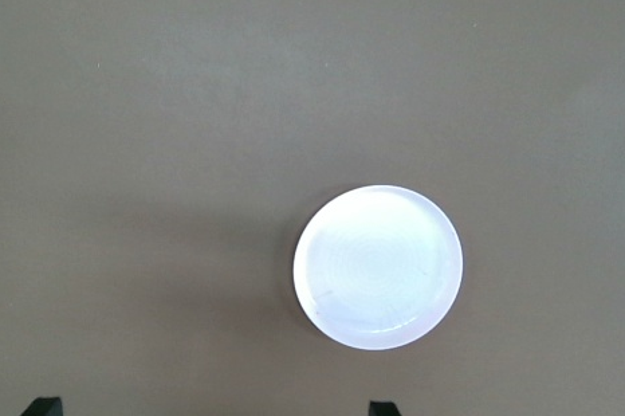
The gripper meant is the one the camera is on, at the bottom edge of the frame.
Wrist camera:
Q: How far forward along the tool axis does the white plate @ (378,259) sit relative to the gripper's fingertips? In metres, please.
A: 0.41 m
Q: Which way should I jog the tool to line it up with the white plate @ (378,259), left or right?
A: right
